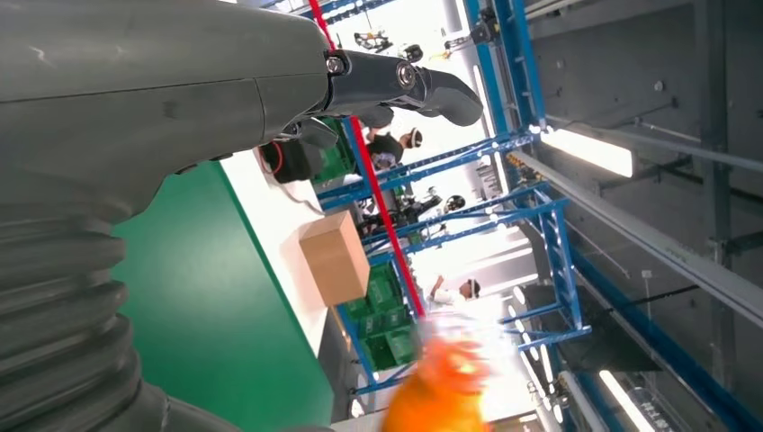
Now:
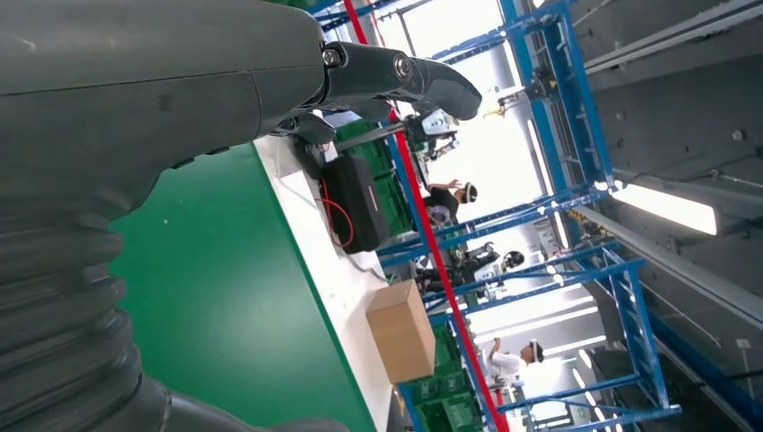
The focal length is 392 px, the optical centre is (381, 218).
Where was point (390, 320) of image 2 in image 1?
[323, 248]
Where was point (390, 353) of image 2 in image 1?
[324, 278]
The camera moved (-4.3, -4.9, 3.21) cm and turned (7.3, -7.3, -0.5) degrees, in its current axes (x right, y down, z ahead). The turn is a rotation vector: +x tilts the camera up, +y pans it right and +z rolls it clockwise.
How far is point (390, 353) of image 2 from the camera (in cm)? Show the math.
Match in image 1: (324, 278)
Lens distortion: small
Without the rotation = (324, 278) rotated by (-7.3, 7.3, 0.5) degrees = (373, 329)
Parallax in y = 329 − 353 = -24 px
Pixels from centre = 329 − 218 = 111 px
Depth = (focal length × move down − pixels from centre × move ahead) / parallax = (392 × (-4.9) − 111 × 3.21) / (-24) = (-1920.8 − 356.31) / (-24) = -2277.11 / (-24) = 94.9 cm
